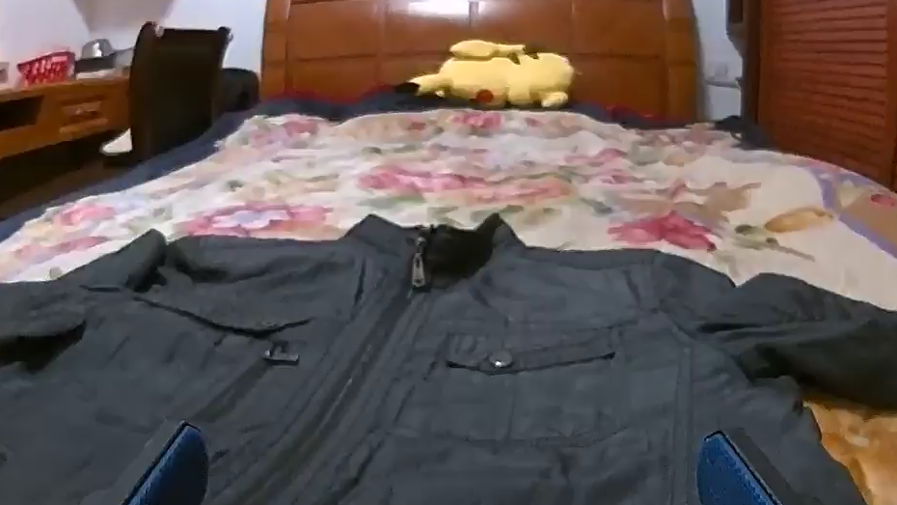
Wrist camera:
Query: which of the wooden headboard and the dark garment at pixel (454, 433) does the camera see from farther away
Result: The wooden headboard, it's more distant.
Query: How long does the yellow plush toy measure from end to end in metres? A rough figure will do.
Result: 0.4 m.
Query: what is distance of the yellow plush toy to the camera
I need it in metres. A rough figure will do.
Result: Roughly 1.6 m.
